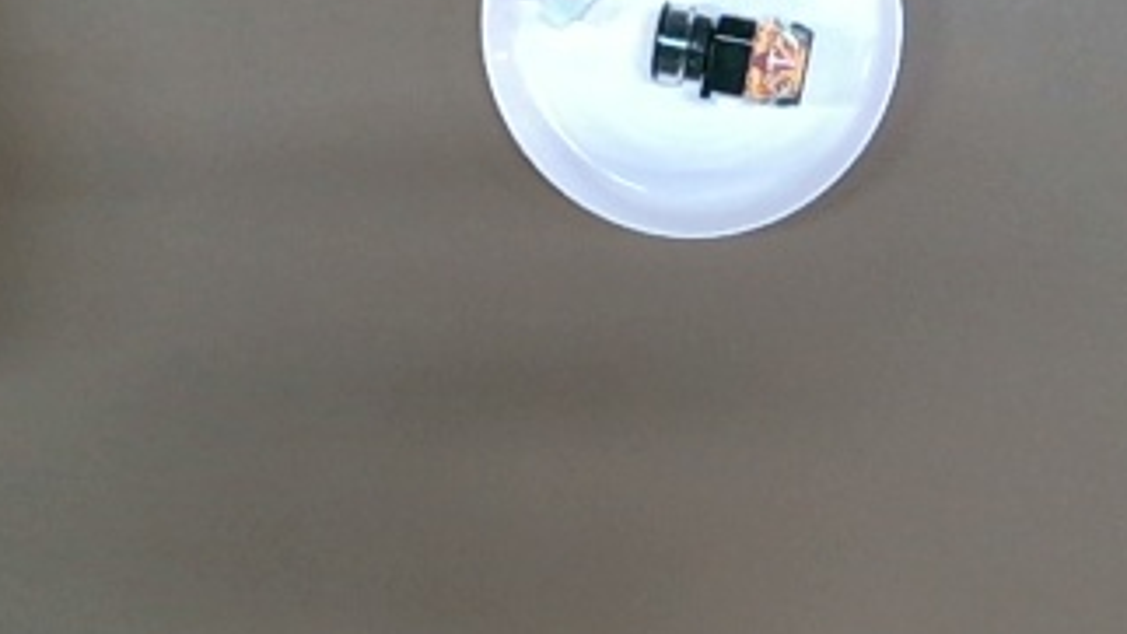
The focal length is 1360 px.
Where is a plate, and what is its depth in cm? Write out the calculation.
Pixel: (638, 183)
Endpoints: (481, 24), (904, 24)
Size in the image = 904 - 481 = 423 px
Real size: about 18.6 cm
Depth = focal length * real size / size in the image = 1360 * 18.6 / 423 = 59.8 cm
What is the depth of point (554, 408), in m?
0.652
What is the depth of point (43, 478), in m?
0.686
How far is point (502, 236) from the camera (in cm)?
63.6
